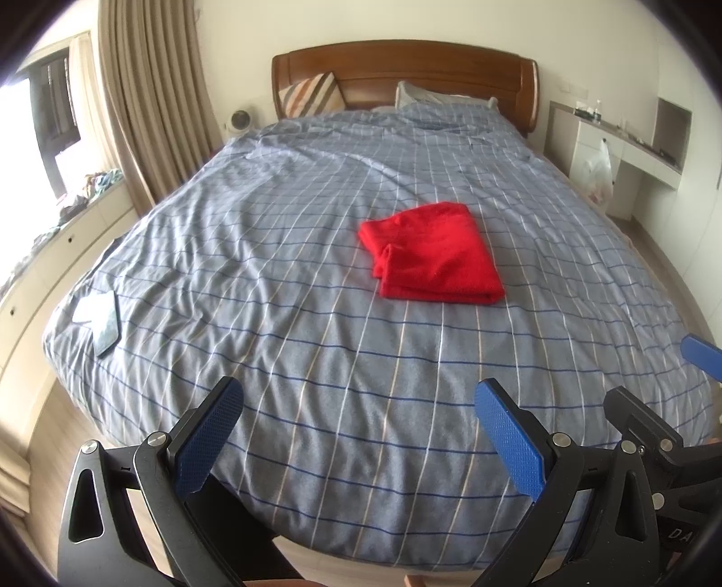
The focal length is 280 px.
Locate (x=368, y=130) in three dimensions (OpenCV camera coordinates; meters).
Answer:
(0.051, -0.771, 1.099)

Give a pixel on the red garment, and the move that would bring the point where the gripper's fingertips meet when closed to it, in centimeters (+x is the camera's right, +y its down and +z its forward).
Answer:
(433, 253), offset (11.4, -10.5, 27.3)

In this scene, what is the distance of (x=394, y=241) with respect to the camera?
16.95 inches

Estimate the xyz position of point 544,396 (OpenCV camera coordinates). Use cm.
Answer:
(21.3, 11.0, 25.2)

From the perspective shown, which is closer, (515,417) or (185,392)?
(515,417)

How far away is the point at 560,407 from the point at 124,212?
7.267 ft

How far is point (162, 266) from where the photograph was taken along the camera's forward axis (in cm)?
47.9

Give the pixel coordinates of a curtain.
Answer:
(149, 104)

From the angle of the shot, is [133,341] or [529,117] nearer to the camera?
[133,341]

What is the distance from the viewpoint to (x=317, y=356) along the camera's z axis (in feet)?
1.06

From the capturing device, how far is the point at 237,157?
98.4cm

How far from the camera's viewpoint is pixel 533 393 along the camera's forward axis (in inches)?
10.09

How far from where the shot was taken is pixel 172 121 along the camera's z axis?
1.38 metres

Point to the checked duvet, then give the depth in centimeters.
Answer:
(280,280), 42.0 centimeters

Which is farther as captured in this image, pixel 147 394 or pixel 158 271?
pixel 158 271

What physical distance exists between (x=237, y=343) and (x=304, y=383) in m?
0.11

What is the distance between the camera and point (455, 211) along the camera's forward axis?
0.51m

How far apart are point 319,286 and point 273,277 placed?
0.08 m

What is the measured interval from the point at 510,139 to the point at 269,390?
53.68 inches

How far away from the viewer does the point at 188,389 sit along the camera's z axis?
0.29 m
